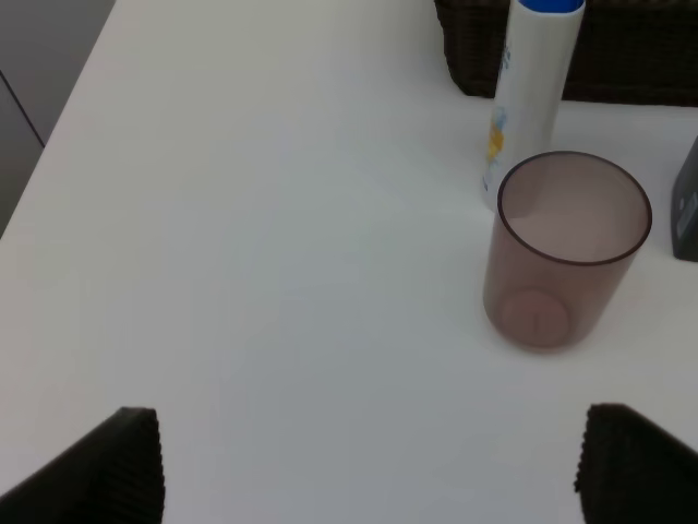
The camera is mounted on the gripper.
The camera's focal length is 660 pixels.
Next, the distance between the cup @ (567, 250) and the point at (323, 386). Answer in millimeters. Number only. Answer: 158
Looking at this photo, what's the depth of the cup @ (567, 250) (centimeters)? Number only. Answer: 37.7
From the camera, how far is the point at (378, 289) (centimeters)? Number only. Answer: 41.0
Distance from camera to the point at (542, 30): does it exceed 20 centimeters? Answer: yep
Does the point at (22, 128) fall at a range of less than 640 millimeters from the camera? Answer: nope
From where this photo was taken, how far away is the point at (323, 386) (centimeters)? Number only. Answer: 37.4
